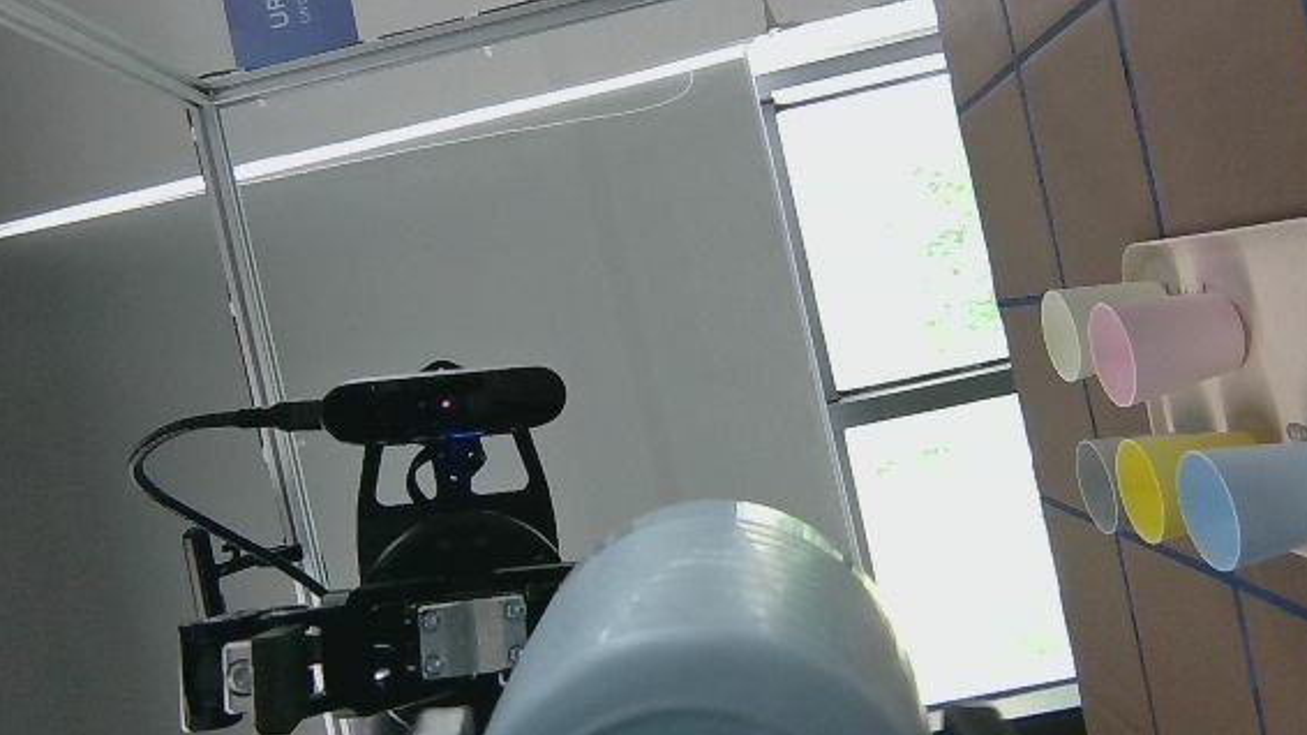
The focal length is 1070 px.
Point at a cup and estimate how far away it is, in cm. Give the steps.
Pixel: (1255, 505)
Edge pixels: (1266, 447), (1275, 555)
Span in the image = √((1275 − 1266)² + (555 − 447)²) = 108 px
Actual span ≈ 6.5 cm
Depth = focal length × actual span / span in the image = 1070 × 6.5 / 108 = 64.4 cm
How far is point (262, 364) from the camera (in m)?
1.350
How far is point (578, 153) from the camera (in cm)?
257.2
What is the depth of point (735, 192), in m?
2.575
